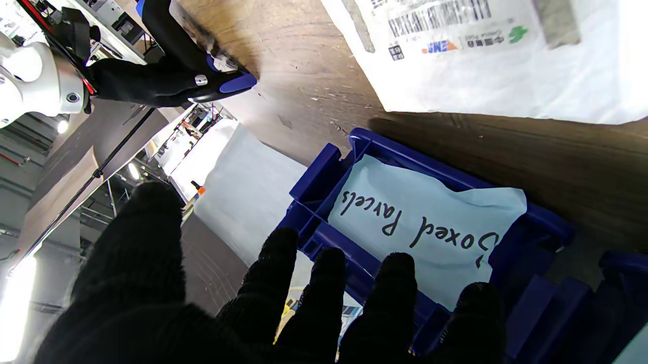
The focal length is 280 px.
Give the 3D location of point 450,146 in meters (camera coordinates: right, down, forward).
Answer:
(0.113, -0.032, 0.223)

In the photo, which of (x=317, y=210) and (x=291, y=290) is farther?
(x=291, y=290)

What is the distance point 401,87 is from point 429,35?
46 mm

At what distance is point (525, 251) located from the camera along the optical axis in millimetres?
197

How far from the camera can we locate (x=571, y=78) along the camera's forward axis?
10.5 centimetres

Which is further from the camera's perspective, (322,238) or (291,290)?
(291,290)

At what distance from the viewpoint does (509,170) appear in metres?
0.197

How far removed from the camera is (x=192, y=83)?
0.371 metres

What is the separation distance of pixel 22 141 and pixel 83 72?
15.957 feet

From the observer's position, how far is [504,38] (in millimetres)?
105

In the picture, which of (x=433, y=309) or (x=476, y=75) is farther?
(x=433, y=309)

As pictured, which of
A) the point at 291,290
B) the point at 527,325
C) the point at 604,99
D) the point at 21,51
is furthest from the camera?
the point at 291,290

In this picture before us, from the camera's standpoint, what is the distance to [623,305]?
16.6 cm

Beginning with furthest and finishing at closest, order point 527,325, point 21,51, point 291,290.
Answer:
1. point 291,290
2. point 21,51
3. point 527,325

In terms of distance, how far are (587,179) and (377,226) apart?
0.142m

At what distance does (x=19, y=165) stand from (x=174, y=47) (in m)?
4.562

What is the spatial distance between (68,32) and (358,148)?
0.326 m

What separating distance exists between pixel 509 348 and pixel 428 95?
0.159 m

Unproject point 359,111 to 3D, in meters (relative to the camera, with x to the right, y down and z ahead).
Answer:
(0.049, -0.076, 0.279)

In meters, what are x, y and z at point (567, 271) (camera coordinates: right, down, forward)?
(0.196, 0.065, 0.208)

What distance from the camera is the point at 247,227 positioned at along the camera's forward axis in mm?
805

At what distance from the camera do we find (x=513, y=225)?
195 mm

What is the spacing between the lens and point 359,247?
0.235m
